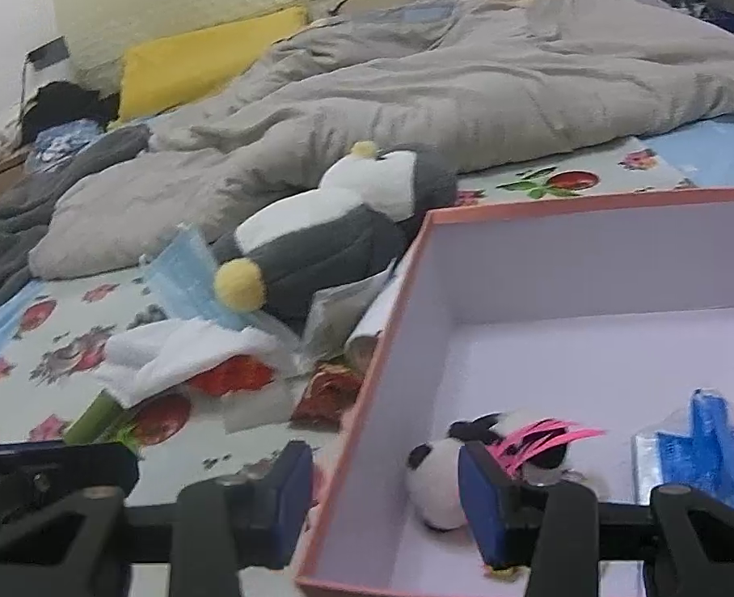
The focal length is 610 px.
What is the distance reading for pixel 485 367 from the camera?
1.605ft

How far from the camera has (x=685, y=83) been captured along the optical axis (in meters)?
0.768

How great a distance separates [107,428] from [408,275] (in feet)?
1.100

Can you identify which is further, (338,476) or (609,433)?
(609,433)

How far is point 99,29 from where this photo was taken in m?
1.852

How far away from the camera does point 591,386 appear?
17.28 inches

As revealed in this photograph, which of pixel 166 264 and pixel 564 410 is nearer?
pixel 564 410

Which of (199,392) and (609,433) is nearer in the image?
(609,433)

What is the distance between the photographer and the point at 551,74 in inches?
32.74

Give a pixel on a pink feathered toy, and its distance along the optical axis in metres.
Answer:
(537,439), 0.326 metres

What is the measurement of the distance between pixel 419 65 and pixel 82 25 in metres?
1.559

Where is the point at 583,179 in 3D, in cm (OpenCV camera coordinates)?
(27.3, -15.3, 71.9)

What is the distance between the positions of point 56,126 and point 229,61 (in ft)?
2.175

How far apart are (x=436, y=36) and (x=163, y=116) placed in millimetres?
848

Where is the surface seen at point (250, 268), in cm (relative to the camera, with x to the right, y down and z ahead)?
(-10.2, -2.6, 52.0)

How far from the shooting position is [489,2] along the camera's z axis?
1176mm

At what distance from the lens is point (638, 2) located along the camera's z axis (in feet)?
3.605

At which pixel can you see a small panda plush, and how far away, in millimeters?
(436, 484), 341 millimeters

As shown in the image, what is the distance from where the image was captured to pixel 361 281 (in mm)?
528

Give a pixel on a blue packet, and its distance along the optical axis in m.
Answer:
(714, 451), 0.293 m
